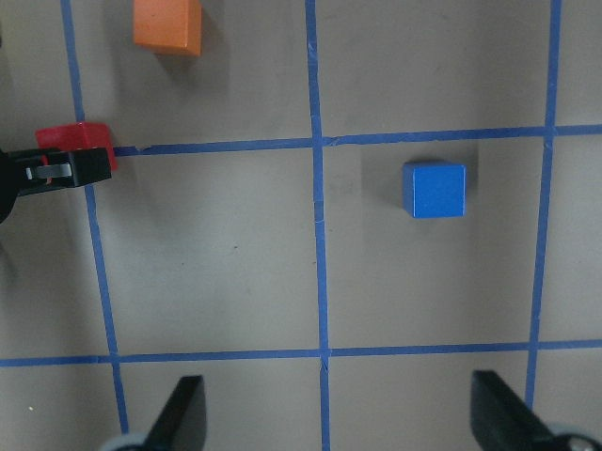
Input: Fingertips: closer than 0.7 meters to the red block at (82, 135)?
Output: Yes
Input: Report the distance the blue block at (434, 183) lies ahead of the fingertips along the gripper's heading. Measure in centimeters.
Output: 25.9 centimeters
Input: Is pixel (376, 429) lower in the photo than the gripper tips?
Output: Yes
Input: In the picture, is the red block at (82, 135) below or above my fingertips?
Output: Above
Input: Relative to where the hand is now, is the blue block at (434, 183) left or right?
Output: Right
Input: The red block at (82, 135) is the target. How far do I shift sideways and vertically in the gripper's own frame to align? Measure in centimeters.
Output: Left 22.0 centimeters / up 11.7 centimeters
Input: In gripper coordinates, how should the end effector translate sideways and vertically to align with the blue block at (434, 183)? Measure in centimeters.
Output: Right 10.9 centimeters / up 7.2 centimeters
